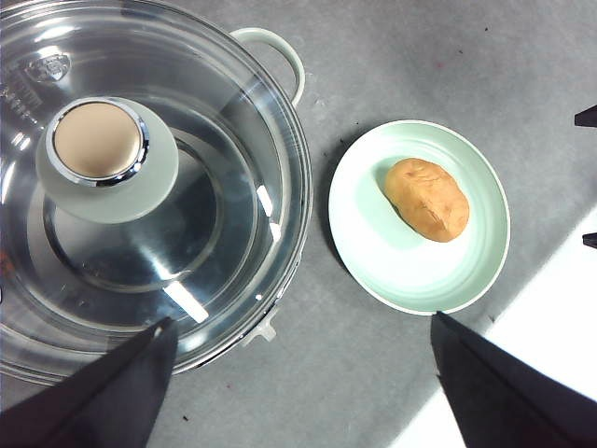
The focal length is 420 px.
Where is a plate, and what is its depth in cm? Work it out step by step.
Pixel: (420, 275)
Edge pixels: (409, 120), (429, 313)
Size in pixels = sqrt((429 - 409)^2 + (313 - 120)^2) = 194 px
Real size: about 20.2 cm
Distance = focal length * real size / size in pixels = 420 * 20.2 / 194 = 43.7 cm
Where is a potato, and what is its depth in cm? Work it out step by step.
Pixel: (427, 198)
Edge pixels: (394, 164), (462, 232)
Size in pixels = sqrt((462 - 394)^2 + (232 - 164)^2) = 96 px
Real size: about 9.5 cm
Distance = focal length * real size / size in pixels = 420 * 9.5 / 96 = 41.6 cm
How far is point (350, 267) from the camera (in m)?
0.41
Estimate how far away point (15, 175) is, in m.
0.30
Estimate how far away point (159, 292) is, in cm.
35.1
